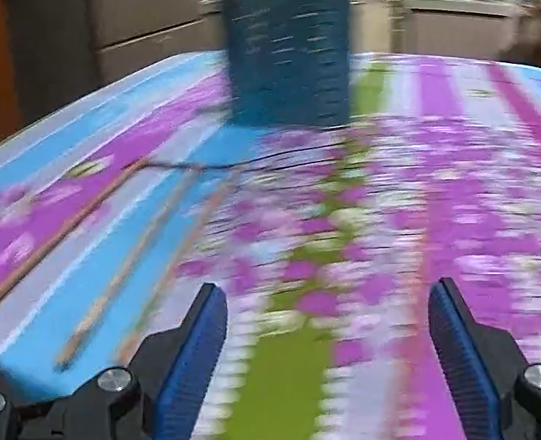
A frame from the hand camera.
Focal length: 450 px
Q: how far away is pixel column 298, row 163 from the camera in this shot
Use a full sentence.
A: Seen from the camera, pixel column 298, row 163 lies at a depth of 38.3 cm.
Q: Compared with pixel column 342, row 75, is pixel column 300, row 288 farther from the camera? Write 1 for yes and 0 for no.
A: 0
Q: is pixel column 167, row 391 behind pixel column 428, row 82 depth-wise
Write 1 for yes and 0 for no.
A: 0
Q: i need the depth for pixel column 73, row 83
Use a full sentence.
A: The z-distance from the camera to pixel column 73, row 83 is 105.1 cm.
